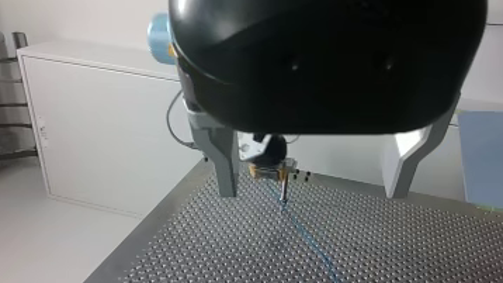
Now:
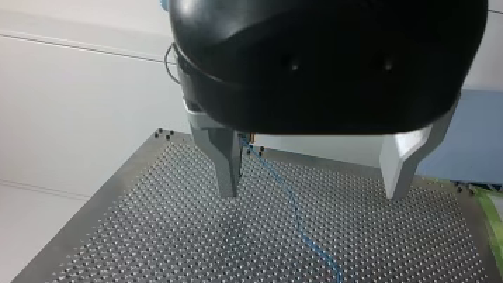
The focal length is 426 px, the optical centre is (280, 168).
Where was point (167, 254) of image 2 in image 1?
[212, 279]
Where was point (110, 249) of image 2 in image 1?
[158, 273]
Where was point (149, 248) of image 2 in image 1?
[195, 272]
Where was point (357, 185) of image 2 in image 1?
[406, 213]
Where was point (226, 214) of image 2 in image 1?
[271, 240]
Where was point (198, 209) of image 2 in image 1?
[244, 234]
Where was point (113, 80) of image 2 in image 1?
[168, 105]
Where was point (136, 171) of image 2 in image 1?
[186, 194]
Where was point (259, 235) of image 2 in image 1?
[303, 263]
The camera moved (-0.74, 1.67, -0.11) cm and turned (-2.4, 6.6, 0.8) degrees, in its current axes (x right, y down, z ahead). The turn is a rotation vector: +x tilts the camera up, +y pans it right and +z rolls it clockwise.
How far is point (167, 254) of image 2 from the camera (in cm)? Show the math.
Same point in image 1: (212, 279)
Lens distortion: small
Corrected for the turn = (212, 279) rotated by (2.4, -6.6, -0.8) degrees = (163, 264)
Shift in y = 264 - 254 = 10 px
Pixels from centre = 264 - 168 = 96 px
Depth = (focal length × move down - pixels from centre × move ahead) / shift = (426 × 1.67 - 96 × (-0.11)) / 10 = (711.42 - (-10.56)) / 10 = 721.98 / 10 = 72.2 cm
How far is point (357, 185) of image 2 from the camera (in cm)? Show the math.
Same point in image 1: (406, 213)
Lens distortion: small
Corrected for the turn = (406, 213) rotated by (2.4, -6.6, -0.8) degrees = (354, 193)
Shift in y = 193 - 185 = 8 px, too small to triangulate
Estimated depth ≈ 100.9 cm
